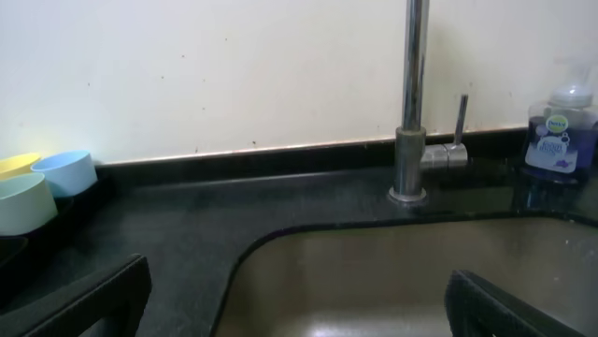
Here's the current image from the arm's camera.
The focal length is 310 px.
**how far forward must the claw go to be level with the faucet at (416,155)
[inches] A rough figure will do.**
Approximately 11 in.

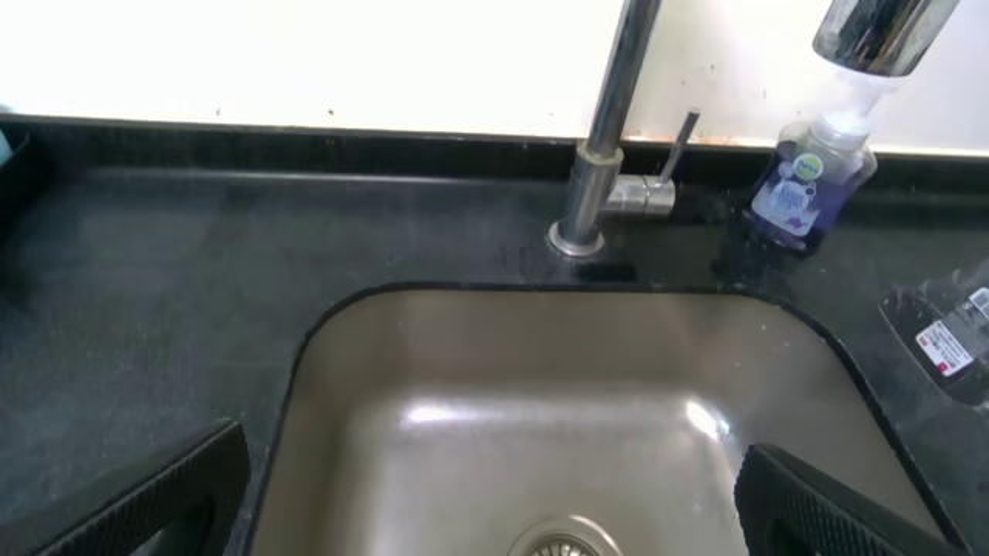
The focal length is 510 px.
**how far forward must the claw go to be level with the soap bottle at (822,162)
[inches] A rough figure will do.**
Approximately 14 in.

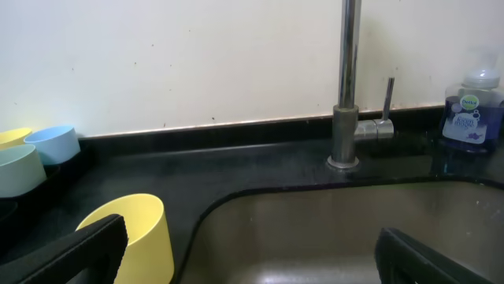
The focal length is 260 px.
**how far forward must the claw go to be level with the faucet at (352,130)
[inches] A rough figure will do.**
Approximately 11 in.

